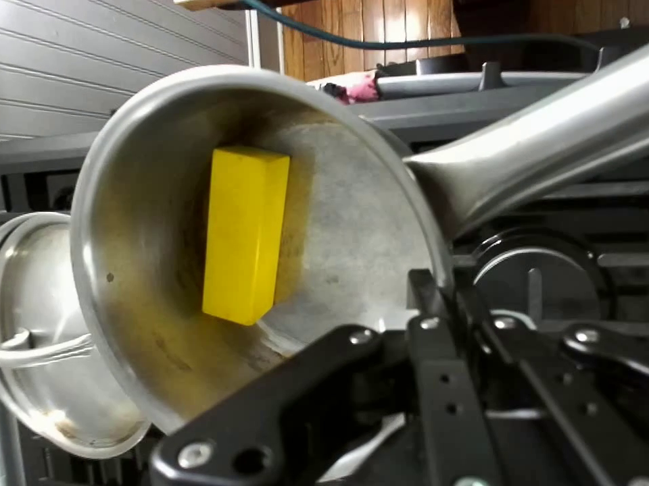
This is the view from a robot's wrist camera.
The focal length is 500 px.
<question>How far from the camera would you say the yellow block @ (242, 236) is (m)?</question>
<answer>In this image, the depth of the yellow block @ (242, 236) is roughly 0.220 m.</answer>
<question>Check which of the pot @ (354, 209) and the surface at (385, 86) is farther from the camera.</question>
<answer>Comparing the pot @ (354, 209) with the surface at (385, 86), the object at greater depth is the surface at (385, 86).</answer>
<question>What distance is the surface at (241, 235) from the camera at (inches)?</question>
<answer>The camera is separated from the surface at (241, 235) by 8.7 in.</answer>
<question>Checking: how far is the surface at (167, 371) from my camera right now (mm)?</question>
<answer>Along the camera's viewing axis, the surface at (167, 371) is 221 mm out.</answer>
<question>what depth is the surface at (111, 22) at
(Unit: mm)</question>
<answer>Relative to the camera, the surface at (111, 22) sits at a depth of 798 mm.</answer>
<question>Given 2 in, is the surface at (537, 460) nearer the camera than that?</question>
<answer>No</answer>
